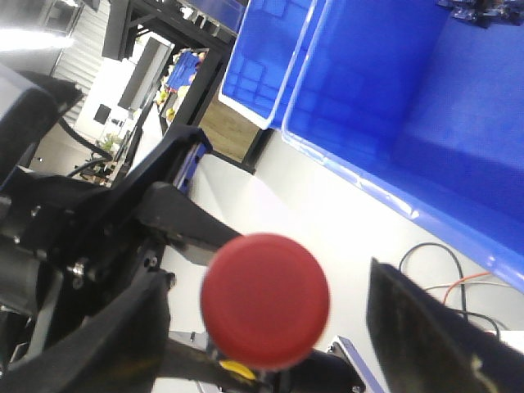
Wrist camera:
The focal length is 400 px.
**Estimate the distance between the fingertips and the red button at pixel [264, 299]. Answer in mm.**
3 mm.

